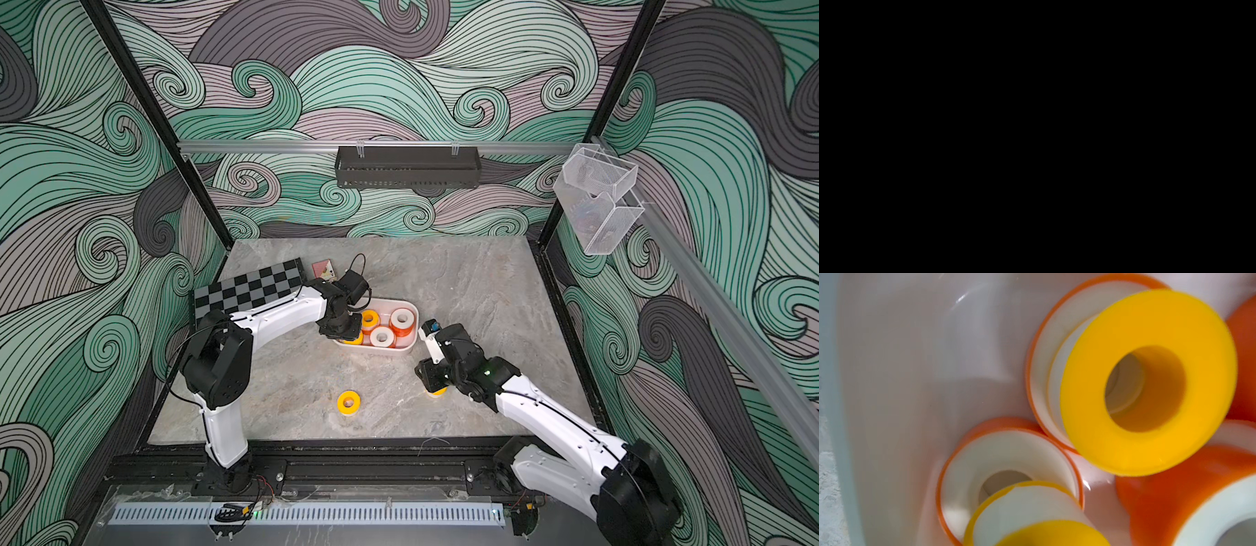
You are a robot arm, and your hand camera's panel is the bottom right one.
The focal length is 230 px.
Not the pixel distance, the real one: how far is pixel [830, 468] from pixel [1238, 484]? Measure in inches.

7.9

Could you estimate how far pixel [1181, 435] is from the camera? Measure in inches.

3.6

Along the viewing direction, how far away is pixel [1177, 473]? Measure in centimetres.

10.6

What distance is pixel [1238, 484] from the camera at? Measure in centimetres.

9.6

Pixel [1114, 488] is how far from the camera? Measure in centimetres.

14.6

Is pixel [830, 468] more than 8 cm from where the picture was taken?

yes

